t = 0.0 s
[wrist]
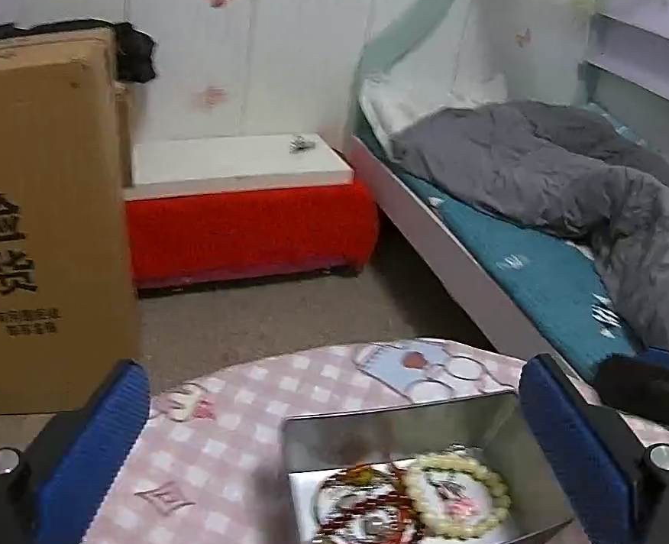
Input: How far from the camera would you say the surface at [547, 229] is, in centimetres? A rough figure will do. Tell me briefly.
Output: I'd say 113 centimetres.
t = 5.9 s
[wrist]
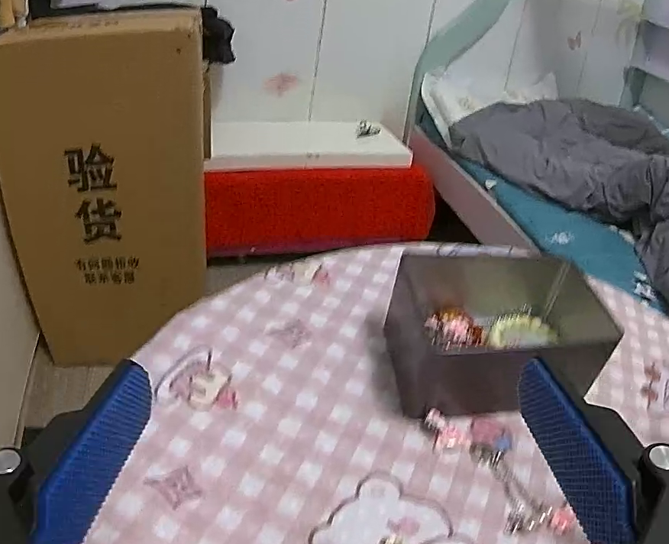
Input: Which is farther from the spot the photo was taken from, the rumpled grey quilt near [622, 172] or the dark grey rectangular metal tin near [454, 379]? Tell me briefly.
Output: The rumpled grey quilt is the more distant one.
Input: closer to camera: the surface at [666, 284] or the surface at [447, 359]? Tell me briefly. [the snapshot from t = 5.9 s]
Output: The surface at [447, 359], it seems.
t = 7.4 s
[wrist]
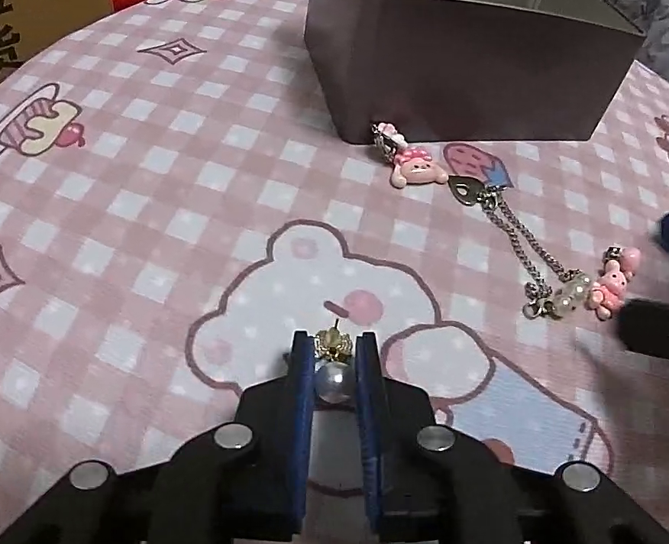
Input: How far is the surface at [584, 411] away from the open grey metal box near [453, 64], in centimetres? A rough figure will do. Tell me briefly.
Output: The distance is about 13 centimetres.
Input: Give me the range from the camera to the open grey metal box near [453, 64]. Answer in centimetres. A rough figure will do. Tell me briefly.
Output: Somewhere near 16 centimetres.
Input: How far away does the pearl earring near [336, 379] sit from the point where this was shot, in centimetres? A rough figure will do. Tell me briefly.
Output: Close to 13 centimetres.
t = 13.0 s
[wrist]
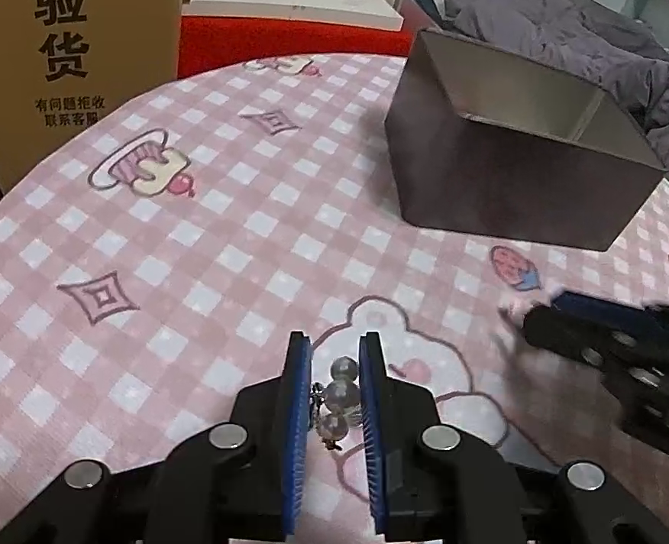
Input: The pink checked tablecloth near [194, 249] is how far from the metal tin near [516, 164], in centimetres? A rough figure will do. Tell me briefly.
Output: Roughly 14 centimetres in a straight line.
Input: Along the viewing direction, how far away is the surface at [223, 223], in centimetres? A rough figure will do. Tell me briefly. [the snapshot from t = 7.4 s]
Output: That's 16 centimetres.
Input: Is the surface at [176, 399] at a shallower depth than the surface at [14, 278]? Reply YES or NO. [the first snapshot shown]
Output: YES.
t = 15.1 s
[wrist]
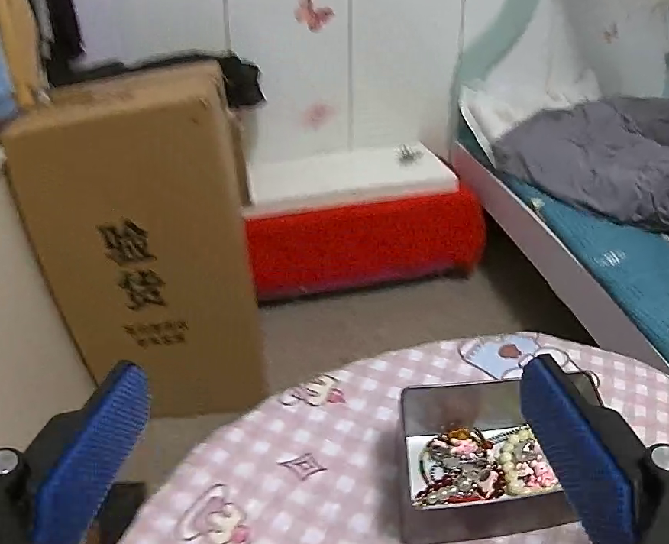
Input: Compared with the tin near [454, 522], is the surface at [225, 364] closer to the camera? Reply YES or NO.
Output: NO.
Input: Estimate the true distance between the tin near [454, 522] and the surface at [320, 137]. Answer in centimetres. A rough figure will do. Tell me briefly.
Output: I'd say 146 centimetres.
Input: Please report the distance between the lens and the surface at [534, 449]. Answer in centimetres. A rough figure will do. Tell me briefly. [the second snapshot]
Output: The depth is 27 centimetres.
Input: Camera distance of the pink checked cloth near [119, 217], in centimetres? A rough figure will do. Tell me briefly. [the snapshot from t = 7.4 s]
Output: Roughly 15 centimetres.
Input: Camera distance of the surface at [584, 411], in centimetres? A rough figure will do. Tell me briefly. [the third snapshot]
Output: It's 13 centimetres away.
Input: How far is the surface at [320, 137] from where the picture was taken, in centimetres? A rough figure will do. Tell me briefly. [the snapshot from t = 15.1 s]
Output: That's 158 centimetres.
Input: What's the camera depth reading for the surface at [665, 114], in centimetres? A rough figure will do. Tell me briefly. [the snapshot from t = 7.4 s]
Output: Roughly 26 centimetres.
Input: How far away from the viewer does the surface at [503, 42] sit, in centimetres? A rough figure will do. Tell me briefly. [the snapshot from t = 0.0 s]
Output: It's roughly 161 centimetres from the lens.
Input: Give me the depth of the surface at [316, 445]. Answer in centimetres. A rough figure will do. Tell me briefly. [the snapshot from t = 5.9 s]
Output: Estimated at 27 centimetres.
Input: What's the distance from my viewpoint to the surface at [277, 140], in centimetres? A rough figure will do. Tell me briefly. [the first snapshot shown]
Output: It's about 150 centimetres away.
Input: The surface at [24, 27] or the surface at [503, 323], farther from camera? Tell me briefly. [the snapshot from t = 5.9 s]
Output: The surface at [24, 27] is further away.
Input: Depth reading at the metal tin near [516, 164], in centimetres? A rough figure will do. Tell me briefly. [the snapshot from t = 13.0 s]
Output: The depth is 20 centimetres.
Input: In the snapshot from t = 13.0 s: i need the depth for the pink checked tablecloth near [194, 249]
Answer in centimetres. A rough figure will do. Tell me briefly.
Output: Around 19 centimetres.
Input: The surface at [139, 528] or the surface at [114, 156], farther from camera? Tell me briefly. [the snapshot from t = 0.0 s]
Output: The surface at [114, 156] lies farther out.
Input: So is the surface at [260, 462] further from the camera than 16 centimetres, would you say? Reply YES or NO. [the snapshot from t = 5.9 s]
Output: YES.
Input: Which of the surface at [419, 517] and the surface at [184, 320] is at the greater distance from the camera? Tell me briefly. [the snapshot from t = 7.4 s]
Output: The farther one is the surface at [184, 320].
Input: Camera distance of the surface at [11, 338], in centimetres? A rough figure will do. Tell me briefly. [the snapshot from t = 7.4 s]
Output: About 12 centimetres.
